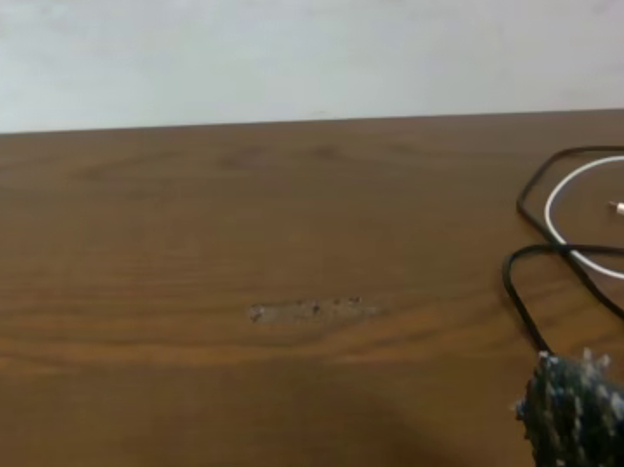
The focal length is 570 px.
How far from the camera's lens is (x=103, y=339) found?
0.328m

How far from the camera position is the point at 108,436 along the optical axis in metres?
0.274

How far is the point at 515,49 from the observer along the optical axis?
604 mm

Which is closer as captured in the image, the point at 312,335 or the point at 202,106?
the point at 312,335

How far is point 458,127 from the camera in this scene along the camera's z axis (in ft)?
1.982

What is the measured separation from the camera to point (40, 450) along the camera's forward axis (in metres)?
0.264

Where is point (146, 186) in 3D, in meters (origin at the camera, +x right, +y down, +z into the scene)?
(-0.147, -0.041, 0.483)

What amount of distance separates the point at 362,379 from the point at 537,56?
445 millimetres

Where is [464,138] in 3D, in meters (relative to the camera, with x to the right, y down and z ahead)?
(0.148, -0.095, 0.584)

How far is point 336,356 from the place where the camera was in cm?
33.0

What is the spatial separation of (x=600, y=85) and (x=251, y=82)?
371 mm

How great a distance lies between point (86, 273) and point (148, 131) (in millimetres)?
247

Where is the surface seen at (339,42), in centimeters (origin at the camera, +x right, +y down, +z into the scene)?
(2.6, -19.3, 57.2)

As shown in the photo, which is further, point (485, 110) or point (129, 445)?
point (485, 110)

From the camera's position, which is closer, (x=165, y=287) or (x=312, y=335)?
(x=312, y=335)

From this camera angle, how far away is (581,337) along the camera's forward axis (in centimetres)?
35.5

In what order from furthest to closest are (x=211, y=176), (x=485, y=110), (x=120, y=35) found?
1. (x=485, y=110)
2. (x=120, y=35)
3. (x=211, y=176)

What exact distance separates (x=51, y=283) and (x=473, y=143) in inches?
16.24

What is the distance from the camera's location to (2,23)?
0.511 m

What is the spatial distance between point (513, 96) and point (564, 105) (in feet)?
0.191

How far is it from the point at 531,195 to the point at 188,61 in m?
0.342

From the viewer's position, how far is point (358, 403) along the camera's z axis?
11.92 inches

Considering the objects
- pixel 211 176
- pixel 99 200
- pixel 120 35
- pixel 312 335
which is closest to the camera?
pixel 312 335
